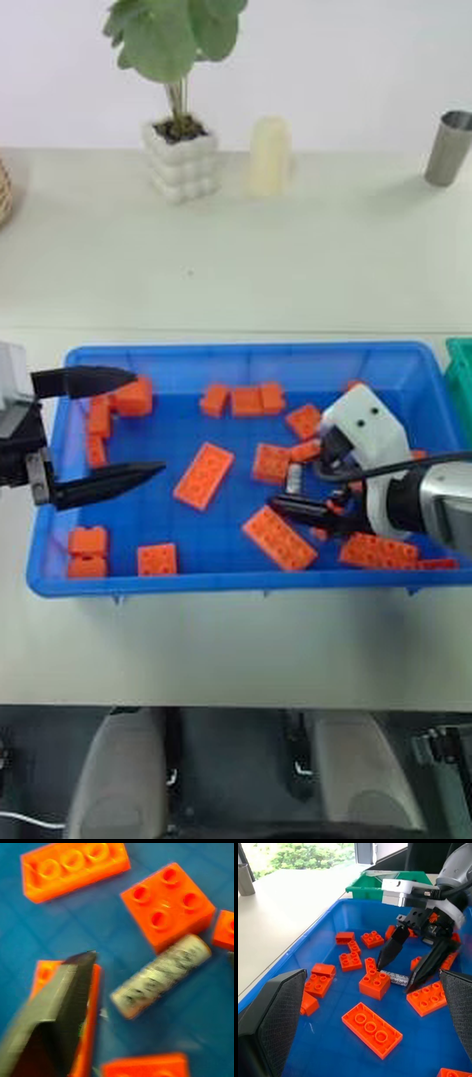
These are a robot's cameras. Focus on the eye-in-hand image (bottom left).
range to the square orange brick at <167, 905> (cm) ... 10.4
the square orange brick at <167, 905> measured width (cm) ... 3.3
